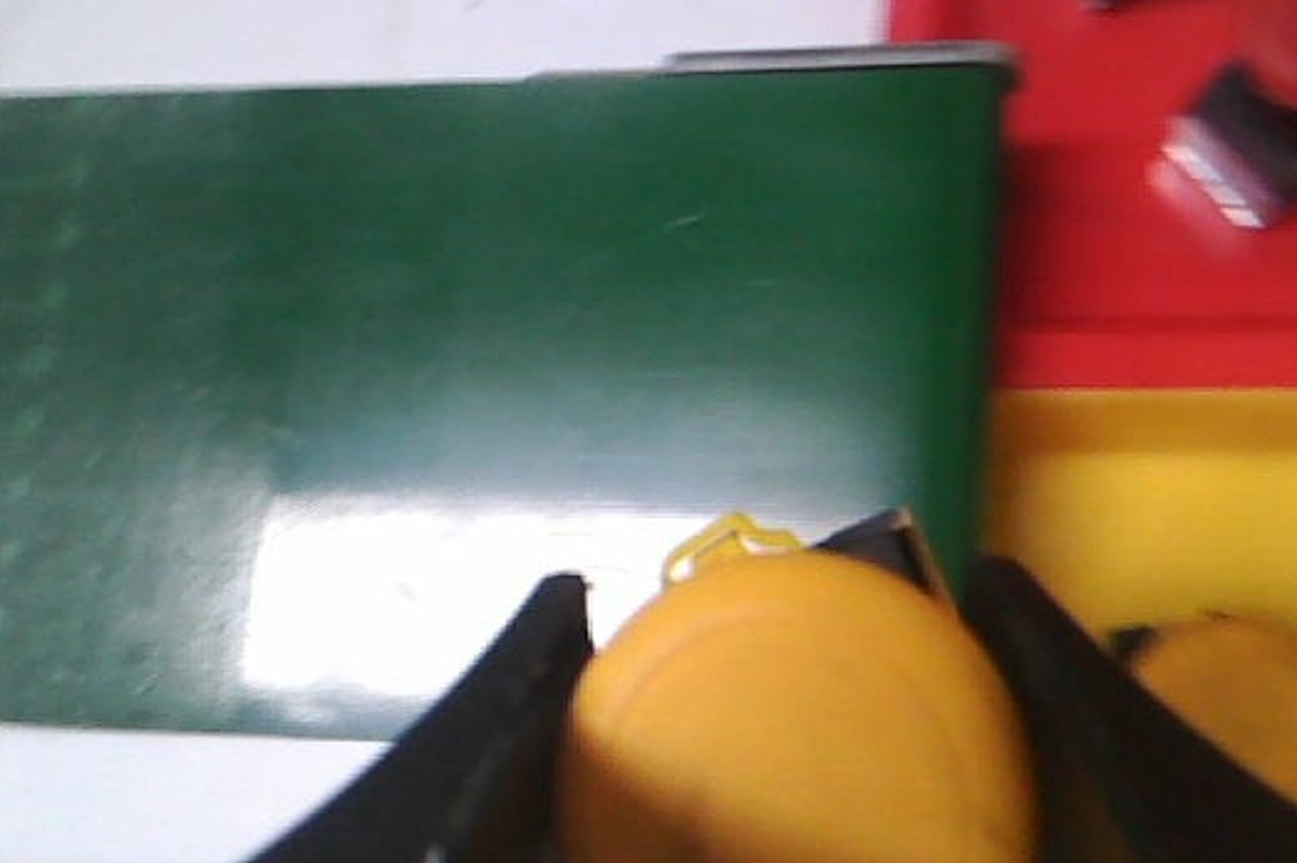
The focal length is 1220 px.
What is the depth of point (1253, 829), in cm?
7.1
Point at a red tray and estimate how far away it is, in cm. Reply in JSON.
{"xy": [1132, 288], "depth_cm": 32.0}
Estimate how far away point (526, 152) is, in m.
0.282
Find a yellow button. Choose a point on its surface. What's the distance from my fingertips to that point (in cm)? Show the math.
Where the fingertips would meet: pixel (799, 663), depth ≈ 11.7 cm
Yellow button: pixel (794, 755), depth ≈ 8.9 cm
Ahead = object depth - fingertip depth = 8.9 - 11.7 = -2.8 cm
Right of the fingertips ≈ -0.1 cm
Down from the fingertips ≈ -0.1 cm
Straight-line distance = √(ahead² + right² + down²) = √((-2.8)² + (-0.1)² + (-0.1)²) = 2.8 cm
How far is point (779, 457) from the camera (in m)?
0.259
